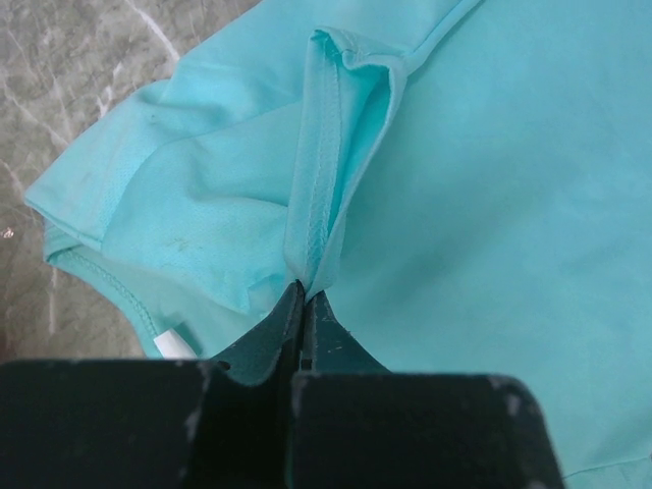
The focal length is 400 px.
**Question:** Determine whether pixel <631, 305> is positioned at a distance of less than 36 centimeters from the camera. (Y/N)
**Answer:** Y

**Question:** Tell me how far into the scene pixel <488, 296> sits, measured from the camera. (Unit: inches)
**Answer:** 10

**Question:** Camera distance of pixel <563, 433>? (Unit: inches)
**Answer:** 10

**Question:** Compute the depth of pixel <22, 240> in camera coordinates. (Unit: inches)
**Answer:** 9

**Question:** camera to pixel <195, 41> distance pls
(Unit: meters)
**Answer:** 0.24

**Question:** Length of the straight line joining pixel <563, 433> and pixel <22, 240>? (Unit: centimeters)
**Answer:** 36

